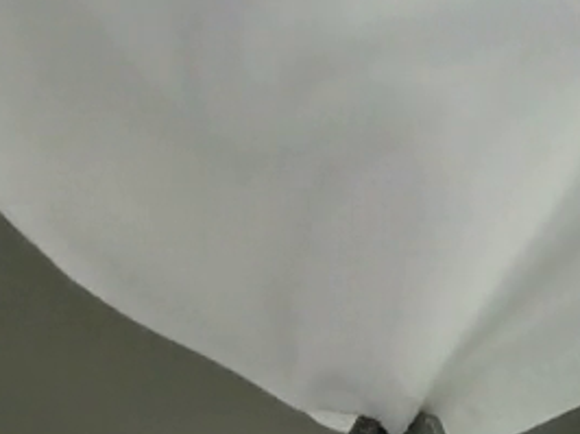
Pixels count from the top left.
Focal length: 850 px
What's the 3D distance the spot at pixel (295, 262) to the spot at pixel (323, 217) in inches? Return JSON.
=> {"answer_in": 0.5}
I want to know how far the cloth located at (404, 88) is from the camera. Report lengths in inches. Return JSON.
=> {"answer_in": 6.1}
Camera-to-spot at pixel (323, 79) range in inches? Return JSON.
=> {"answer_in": 6.2}
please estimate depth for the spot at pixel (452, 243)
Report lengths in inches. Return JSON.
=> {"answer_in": 6.4}
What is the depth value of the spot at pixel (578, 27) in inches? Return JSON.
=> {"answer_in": 5.5}
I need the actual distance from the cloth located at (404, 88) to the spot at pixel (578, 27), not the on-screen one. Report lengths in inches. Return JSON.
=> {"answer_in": 1.3}
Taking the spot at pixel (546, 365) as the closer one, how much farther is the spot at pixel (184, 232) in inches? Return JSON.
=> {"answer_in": 1.0}
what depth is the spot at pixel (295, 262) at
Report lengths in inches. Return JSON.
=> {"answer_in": 7.1}
